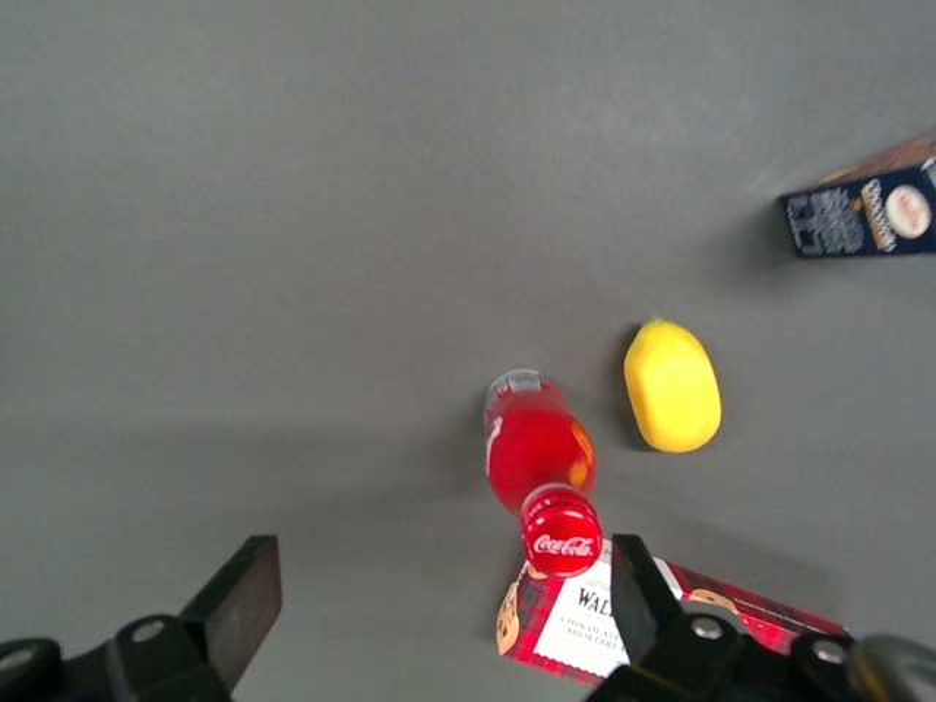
Along its longest axis, the yellow lemon at [672, 386] measures 0.080 m.
The yellow lemon at [672, 386] is approximately 0.051 m in width.
The z-distance from the camera to the red cookie box at [582, 622] is 0.356 m.
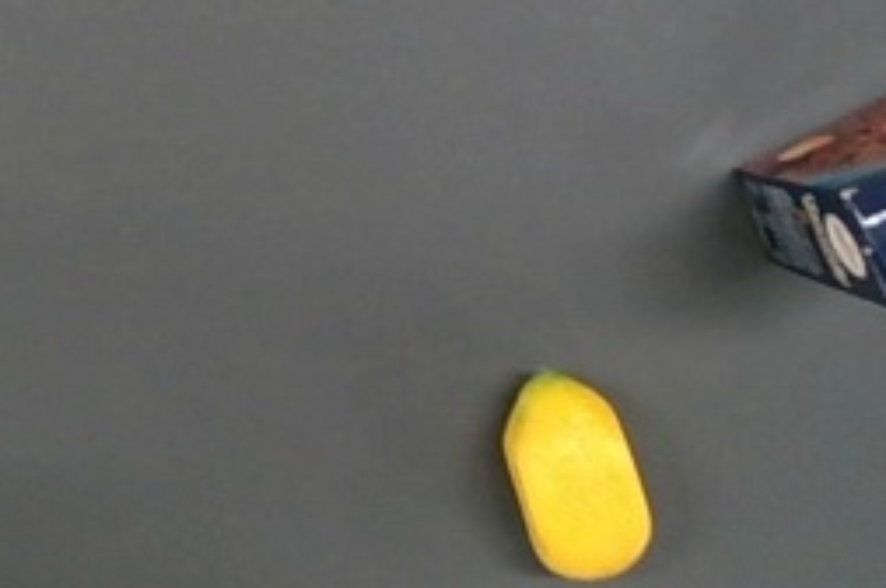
Along its longest axis, the lemon at [572, 474] measures 0.082 m.
The lemon at [572, 474] is approximately 0.048 m in width.
The z-distance from the camera to the lemon at [572, 474] is 0.516 m.
